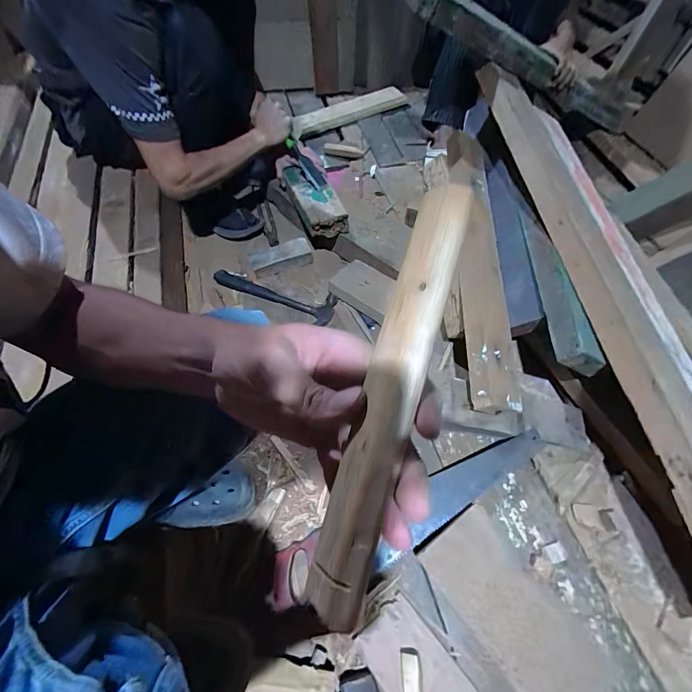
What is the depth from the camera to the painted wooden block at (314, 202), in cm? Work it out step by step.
Edges: (292, 165), (329, 238)
True size parallel to the image plane ≈ 22.4 cm
Apparent size = sqrt((329 - 292)^2 + (238 - 165)^2) = 82 px
Focal length ≈ 350 px
Distance from the camera = focal length * true size / apparent size = 350 * 22.4 / 82 = 95.6 cm
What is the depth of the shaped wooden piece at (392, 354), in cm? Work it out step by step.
Edges: (462, 133), (325, 625)
True size parallel to the image plane ≈ 23.2 cm
Apparent size = sqrt((462 - 325)^2 + (625 - 133)^2) = 511 px
Distance from the camera = focal length * true size / apparent size = 350 * 23.2 / 511 = 15.9 cm
